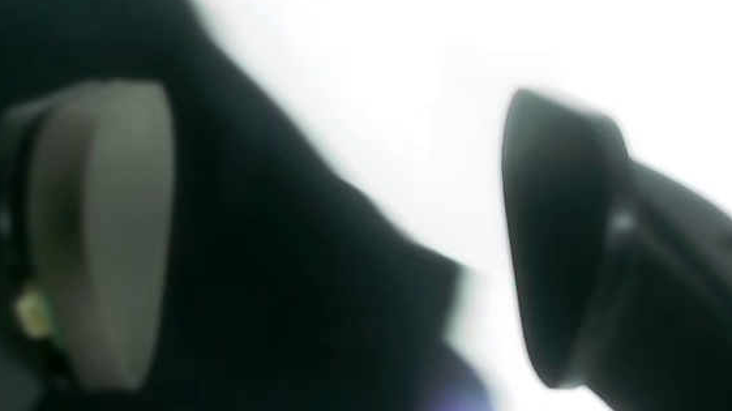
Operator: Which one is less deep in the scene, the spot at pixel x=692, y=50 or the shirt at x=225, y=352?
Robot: That would be the shirt at x=225, y=352.
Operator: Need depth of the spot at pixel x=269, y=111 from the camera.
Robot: Somewhere near 10.4 inches.
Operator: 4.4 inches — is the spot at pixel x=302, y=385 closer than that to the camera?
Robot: No
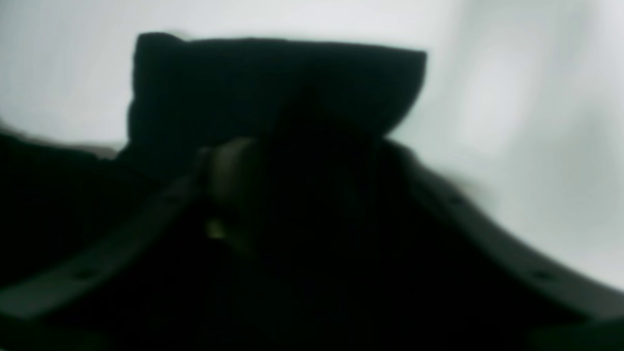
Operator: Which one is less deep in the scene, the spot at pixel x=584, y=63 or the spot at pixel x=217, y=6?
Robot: That would be the spot at pixel x=584, y=63.
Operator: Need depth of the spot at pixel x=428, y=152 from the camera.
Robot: Somewhere near 4.2 inches.
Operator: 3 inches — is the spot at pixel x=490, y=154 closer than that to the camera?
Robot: No
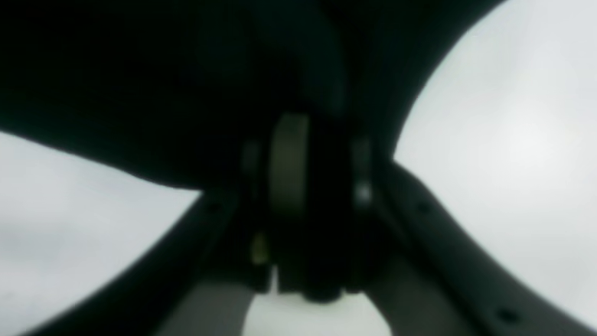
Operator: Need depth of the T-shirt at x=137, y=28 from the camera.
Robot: Somewhere near 6.3 inches.
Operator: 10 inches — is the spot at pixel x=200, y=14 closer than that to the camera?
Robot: Yes
